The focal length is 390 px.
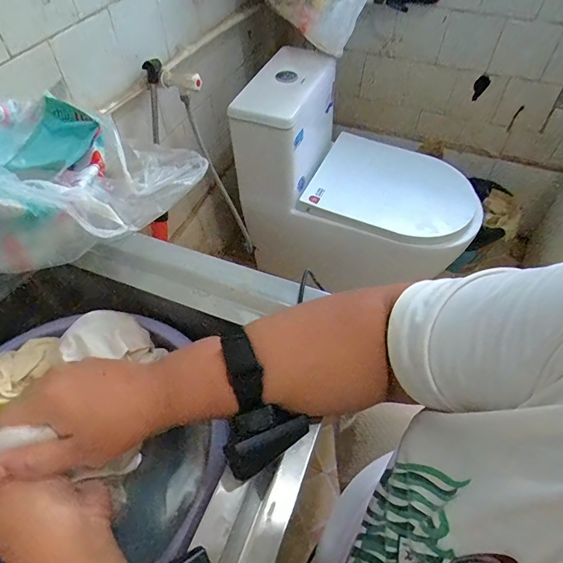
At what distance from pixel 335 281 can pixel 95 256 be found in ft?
2.805

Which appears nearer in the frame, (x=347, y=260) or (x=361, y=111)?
(x=347, y=260)

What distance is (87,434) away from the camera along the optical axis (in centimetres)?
27.2

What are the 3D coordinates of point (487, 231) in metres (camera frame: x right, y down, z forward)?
(0.716, -0.175, 1.356)

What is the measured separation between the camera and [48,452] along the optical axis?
0.263 meters

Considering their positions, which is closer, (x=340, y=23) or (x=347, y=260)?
(x=340, y=23)

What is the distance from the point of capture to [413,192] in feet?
3.900

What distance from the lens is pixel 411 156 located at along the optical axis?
116.3 cm

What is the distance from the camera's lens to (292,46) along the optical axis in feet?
3.323

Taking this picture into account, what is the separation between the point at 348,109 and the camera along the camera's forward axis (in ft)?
4.874

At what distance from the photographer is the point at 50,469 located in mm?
263

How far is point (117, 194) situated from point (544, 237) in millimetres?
1439

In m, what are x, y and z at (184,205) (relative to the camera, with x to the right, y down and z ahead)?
(-0.274, -0.216, 1.105)

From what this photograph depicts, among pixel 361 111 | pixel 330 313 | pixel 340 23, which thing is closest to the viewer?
pixel 330 313

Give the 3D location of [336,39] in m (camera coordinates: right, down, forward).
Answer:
(0.127, -0.559, 0.903)

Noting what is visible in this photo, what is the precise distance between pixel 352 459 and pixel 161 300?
394mm

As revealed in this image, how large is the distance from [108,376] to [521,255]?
63.89 inches

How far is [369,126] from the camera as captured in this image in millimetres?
1517

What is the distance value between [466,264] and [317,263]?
2.147 ft

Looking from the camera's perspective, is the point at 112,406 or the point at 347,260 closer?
the point at 112,406

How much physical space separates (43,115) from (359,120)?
50.42 inches

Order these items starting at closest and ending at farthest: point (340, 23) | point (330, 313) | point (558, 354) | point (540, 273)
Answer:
point (558, 354) → point (540, 273) → point (330, 313) → point (340, 23)

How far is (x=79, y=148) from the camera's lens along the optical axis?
18.86 inches
